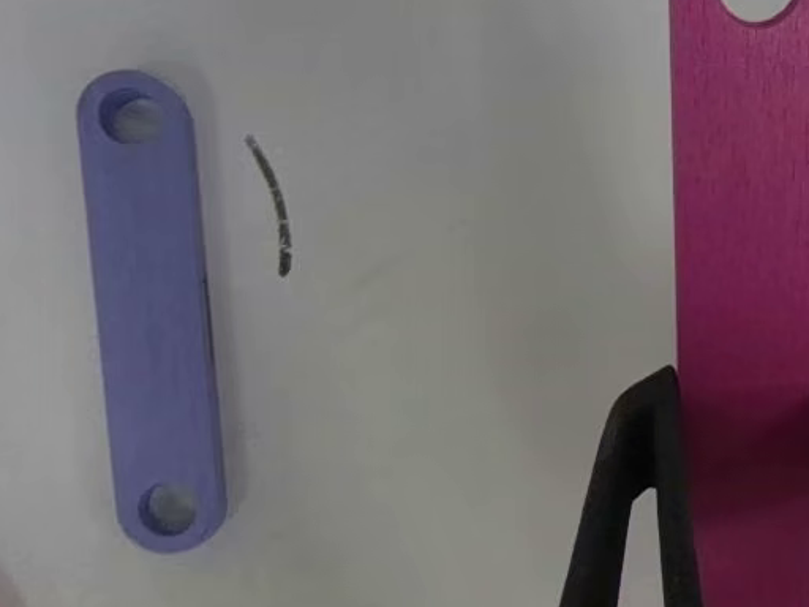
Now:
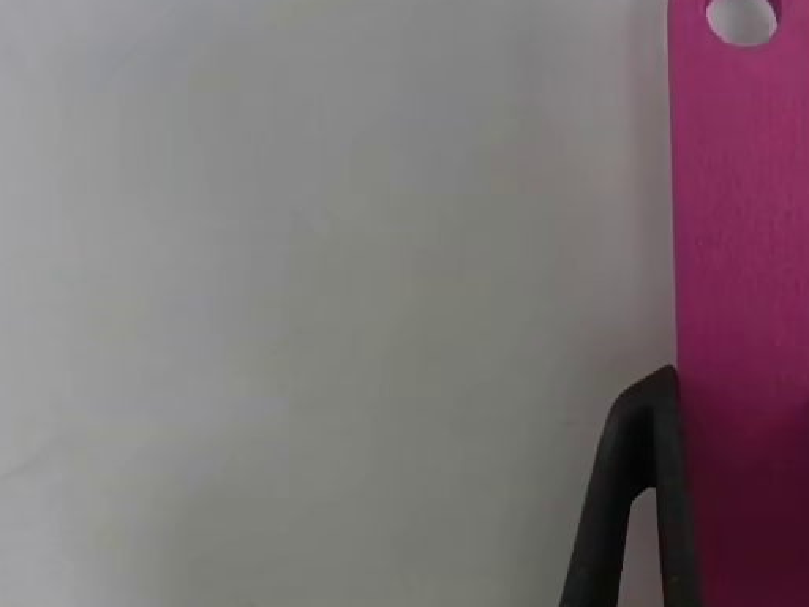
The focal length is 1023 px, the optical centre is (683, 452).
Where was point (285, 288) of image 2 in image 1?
[597, 113]
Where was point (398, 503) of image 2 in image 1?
[669, 248]
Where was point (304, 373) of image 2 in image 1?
[610, 167]
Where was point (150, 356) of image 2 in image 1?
[520, 155]
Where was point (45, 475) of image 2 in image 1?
[461, 227]
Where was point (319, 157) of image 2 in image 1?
[615, 30]
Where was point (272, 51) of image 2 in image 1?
out of view
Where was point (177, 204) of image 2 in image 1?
[532, 60]
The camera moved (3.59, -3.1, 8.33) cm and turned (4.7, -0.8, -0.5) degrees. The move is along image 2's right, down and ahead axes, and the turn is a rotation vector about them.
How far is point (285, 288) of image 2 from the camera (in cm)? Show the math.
In image 1: (597, 113)
Lens distortion: small
Without the rotation = (597, 113) rotated by (-4.7, 0.8, 0.5) degrees = (616, 204)
Shift in x = 616 - 285 = 331 px
Pixels from centre = 616 - 683 = -67 px
Depth = (focal length × move right - pixels from centre × move ahead) / shift = (1023 × 3.59 - (-67) × 8.33) / 331 = (3672.57 - (-558.11)) / 331 = 4230.68 / 331 = 12.8 cm
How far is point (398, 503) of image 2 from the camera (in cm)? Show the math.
In image 1: (669, 248)
Lens distortion: small
Without the rotation = (669, 248) rotated by (-4.7, 0.8, 0.5) degrees = (685, 334)
Shift in x = 685 - 398 = 287 px
Pixels from centre = 685 - 683 = 2 px
Depth = (focal length × move right - pixels from centre × move ahead) / shift = (1023 × 3.59 - 2 × 8.33) / 287 = (3672.57 - 16.66) / 287 = 3655.91 / 287 = 12.7 cm
